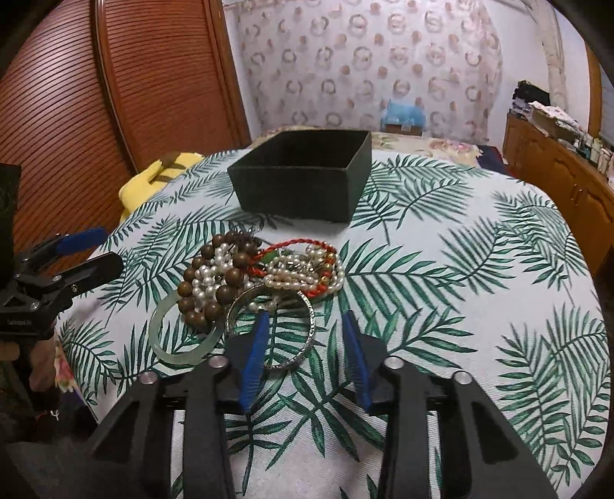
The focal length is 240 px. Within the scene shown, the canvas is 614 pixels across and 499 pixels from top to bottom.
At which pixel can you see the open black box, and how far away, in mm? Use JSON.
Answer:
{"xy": [302, 191], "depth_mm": 212}

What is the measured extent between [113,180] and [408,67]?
2142 mm

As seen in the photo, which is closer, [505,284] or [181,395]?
[181,395]

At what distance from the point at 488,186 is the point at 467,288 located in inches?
7.71

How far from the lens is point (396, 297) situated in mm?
158

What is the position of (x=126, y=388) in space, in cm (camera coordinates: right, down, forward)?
(-14.2, 10.3, 12.6)

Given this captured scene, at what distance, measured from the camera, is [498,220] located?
0.636 feet

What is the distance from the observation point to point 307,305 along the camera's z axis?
0.15 metres

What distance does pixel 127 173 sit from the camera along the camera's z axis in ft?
2.33

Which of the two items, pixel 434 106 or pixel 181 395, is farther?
pixel 434 106

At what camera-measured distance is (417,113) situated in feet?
5.07

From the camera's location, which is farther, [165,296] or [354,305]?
[165,296]

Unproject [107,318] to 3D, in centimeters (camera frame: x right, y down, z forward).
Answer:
(-21.0, 6.3, 17.9)

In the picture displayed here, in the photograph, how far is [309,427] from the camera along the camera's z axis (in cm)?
10.6

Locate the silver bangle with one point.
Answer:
[310, 339]

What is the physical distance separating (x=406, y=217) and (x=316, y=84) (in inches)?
83.03

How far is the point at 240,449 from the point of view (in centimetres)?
9.9

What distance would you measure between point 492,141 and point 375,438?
2.37m

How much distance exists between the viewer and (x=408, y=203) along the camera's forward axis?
23.3cm

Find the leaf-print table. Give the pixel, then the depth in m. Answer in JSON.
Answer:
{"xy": [441, 268], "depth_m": 0.167}
